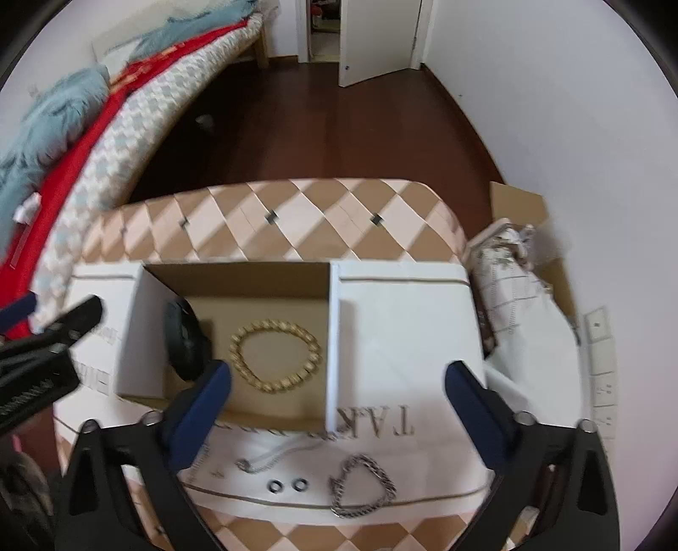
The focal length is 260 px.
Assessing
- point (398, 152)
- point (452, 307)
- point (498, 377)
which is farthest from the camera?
point (398, 152)

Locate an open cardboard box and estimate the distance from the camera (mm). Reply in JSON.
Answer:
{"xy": [237, 270], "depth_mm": 203}

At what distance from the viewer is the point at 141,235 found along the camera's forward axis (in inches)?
11.05

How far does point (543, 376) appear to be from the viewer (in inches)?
17.46

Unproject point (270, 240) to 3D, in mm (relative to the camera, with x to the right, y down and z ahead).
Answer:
(-73, -53, 278)

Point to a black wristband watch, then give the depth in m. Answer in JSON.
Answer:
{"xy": [183, 341], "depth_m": 0.185}

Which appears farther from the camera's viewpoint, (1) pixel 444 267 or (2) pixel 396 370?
(1) pixel 444 267

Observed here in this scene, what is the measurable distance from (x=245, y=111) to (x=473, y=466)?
1.600 m

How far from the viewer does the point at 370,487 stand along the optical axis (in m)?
0.185

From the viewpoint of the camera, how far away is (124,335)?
161mm

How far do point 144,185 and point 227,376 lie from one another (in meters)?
1.277

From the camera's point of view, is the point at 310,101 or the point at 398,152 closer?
the point at 398,152

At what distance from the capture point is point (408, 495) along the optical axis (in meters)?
0.180

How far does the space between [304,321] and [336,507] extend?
0.606 feet

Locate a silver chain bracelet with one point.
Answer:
(362, 488)

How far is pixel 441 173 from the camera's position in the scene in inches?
37.70

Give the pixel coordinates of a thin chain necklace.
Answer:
(266, 458)

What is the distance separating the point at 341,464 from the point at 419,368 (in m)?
0.115

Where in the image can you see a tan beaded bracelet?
(275,355)

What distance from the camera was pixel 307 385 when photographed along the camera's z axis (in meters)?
0.221

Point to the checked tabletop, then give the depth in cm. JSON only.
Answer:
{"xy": [297, 221], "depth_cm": 28.8}

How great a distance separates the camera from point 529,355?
0.467 metres

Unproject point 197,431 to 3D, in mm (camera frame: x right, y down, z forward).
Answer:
(-50, 51, 73)
